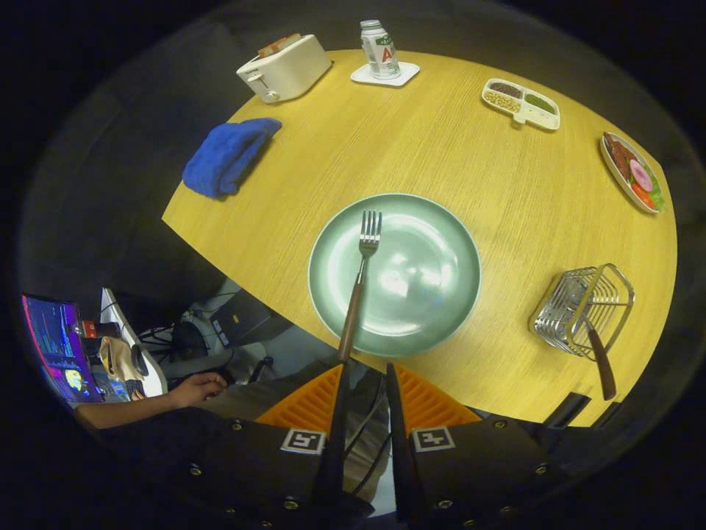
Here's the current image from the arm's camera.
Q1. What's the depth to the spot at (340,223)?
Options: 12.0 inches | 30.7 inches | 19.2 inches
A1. 12.0 inches

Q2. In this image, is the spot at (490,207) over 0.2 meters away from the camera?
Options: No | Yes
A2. Yes

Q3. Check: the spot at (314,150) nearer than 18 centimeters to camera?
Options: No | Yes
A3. No

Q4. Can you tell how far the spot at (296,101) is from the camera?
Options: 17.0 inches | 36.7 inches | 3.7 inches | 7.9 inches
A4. 17.0 inches

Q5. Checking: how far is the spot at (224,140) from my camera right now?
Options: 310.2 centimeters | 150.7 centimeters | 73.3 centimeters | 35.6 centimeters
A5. 35.6 centimeters

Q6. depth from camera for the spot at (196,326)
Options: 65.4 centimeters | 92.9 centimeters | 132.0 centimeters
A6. 132.0 centimeters

